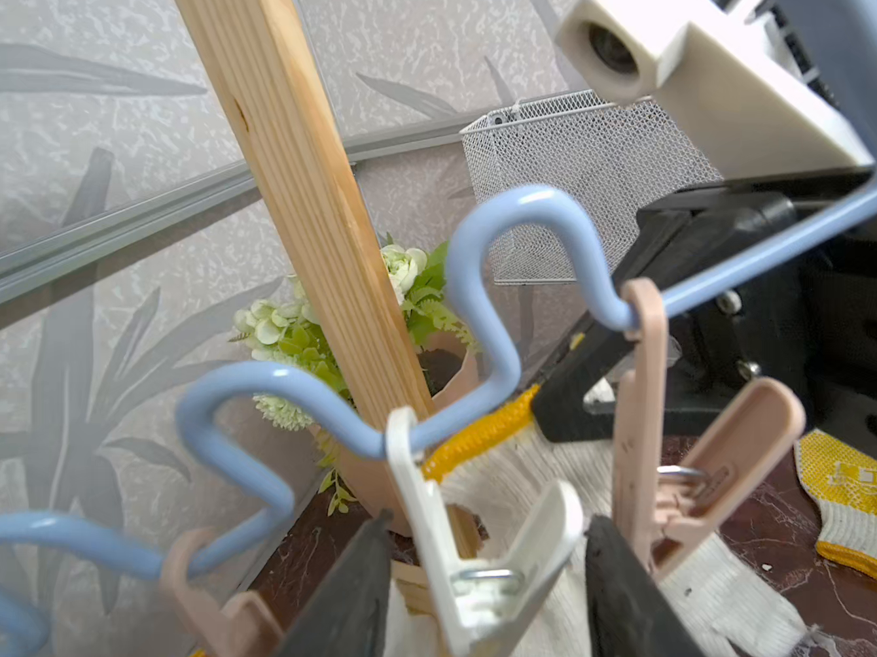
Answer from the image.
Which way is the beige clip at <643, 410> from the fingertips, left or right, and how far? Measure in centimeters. Right by 3.7 cm
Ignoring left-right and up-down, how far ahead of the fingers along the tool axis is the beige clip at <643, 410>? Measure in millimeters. 18 mm
